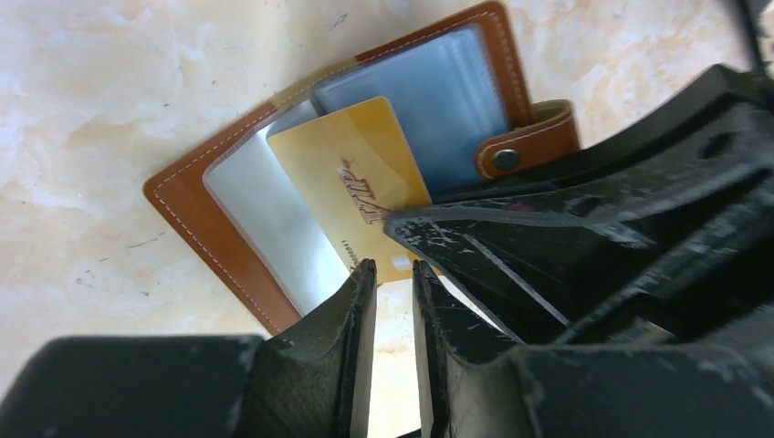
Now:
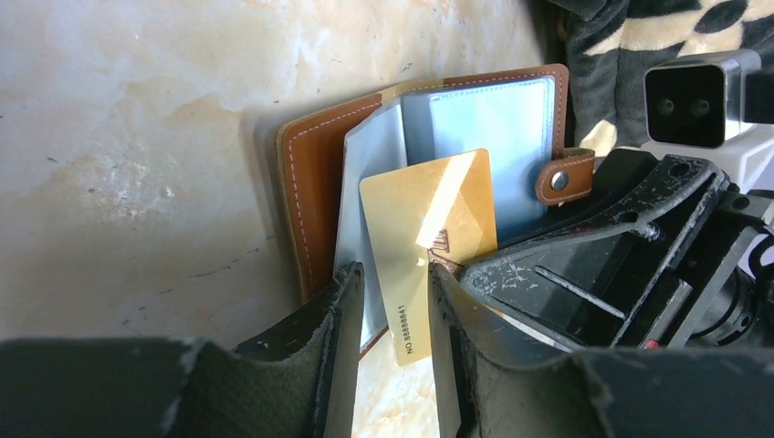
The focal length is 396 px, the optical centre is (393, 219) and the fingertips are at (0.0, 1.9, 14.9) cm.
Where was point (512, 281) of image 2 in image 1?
[439, 240]
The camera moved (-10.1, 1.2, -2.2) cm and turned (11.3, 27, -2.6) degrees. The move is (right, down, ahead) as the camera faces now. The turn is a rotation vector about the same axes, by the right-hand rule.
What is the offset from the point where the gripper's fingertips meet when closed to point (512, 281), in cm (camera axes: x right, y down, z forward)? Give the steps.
In image 1: (439, 240)
Lens distortion: small
Corrected for the turn = (439, 240) rotated by (-11.3, -27, 2.6) degrees = (241, 323)
Parallax in x = 241 - 512 = -271 px
Pixels from centre = 241 - 393 = -152 px
Depth = (focal length * move right - pixels from centre * move ahead) / parallax = (396 * (-10.1) - (-152) * (-2.2)) / (-271) = (-3999.6 - 334.4) / (-271) = -4334 / (-271) = 16.0 cm
Right of the camera = (x - centre x) * depth / focal length = (512 - 393) * 16.0 / 396 = 4.8 cm
Down from the camera = (y - centre y) * depth / focal length = (281 - 219) * 16.0 / 396 = 2.5 cm
Offset = (right, down, depth) - fingertips = (4.8, 2.5, 16.0) - (0.0, 1.9, 14.9) = (4.8, 0.6, 1.1) cm
Between the fingers? maybe
